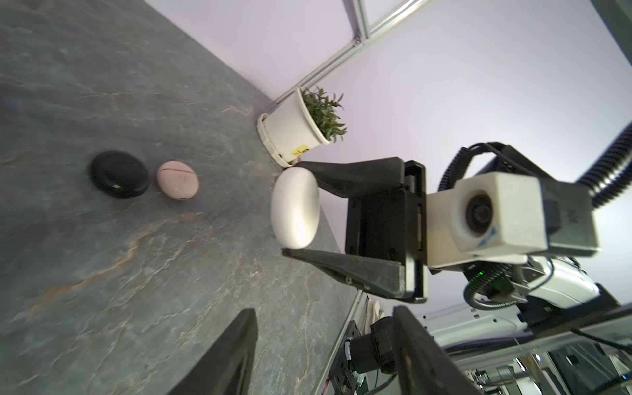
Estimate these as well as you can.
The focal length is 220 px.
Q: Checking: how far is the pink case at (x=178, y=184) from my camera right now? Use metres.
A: 0.277m.
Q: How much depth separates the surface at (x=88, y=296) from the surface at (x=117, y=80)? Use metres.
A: 0.109m.
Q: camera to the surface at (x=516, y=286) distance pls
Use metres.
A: 0.231m.
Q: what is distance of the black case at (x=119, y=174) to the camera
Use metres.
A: 0.222m.
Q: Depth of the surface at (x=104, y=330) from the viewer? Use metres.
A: 0.178m.
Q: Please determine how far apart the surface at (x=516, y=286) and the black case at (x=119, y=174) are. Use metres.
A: 0.419m.
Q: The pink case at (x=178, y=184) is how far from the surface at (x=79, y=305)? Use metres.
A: 0.140m.
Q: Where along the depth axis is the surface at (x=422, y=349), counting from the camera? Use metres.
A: 0.072m.
